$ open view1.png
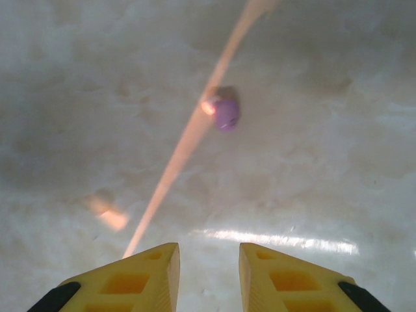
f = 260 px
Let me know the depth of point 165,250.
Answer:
8.3 cm.
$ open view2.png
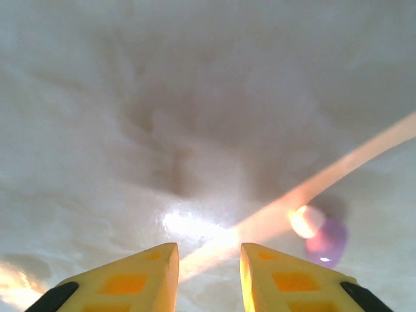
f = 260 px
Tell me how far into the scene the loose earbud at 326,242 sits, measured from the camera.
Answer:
10.2 cm.
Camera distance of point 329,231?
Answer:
10.2 cm.
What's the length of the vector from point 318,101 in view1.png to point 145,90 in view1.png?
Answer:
12.2 cm.
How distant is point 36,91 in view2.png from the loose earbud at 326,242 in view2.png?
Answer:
12.9 cm.
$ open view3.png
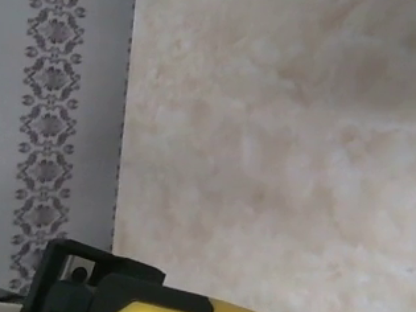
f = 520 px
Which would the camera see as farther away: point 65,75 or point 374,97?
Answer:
Point 65,75.
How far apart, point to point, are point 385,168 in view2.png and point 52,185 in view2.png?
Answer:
14.0 cm.
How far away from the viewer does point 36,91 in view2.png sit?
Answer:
9.8 cm.
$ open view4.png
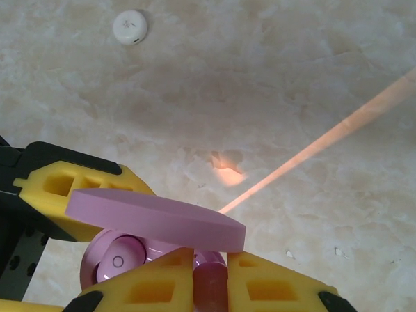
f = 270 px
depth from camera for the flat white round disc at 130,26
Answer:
37.8 cm.
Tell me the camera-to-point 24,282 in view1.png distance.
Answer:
34.5 cm.
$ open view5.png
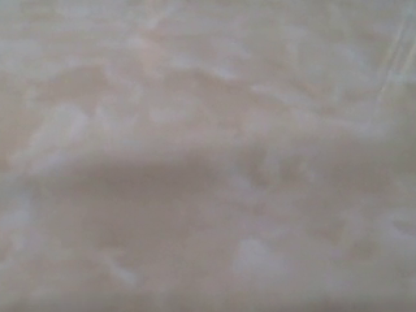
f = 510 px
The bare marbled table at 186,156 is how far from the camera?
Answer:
21.9 cm.
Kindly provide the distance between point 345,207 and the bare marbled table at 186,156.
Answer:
6.8 cm.
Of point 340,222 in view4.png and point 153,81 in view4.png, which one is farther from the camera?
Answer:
Point 153,81 in view4.png.
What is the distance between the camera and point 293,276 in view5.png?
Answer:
18.2 cm.
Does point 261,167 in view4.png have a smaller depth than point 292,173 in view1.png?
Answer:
No.
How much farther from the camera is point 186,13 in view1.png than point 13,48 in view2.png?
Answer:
7.3 cm.
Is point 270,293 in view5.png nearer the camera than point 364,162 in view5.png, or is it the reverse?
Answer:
Point 270,293 in view5.png.
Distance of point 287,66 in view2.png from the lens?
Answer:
9.0 cm.
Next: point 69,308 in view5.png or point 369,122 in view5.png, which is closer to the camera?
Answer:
Point 69,308 in view5.png.
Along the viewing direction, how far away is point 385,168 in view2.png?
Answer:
10.1 cm.
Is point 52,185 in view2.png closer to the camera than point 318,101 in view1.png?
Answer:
Yes.
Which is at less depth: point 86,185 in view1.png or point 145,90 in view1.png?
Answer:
Point 145,90 in view1.png.
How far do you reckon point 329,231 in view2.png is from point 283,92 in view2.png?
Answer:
5.8 cm.
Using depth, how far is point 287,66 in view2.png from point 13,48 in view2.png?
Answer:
9.9 cm.
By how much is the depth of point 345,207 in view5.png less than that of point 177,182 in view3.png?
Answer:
37.9 cm.
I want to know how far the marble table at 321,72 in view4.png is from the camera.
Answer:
33.2 cm.
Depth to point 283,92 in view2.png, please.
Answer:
9.3 cm.
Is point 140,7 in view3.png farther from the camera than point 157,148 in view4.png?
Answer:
Yes.
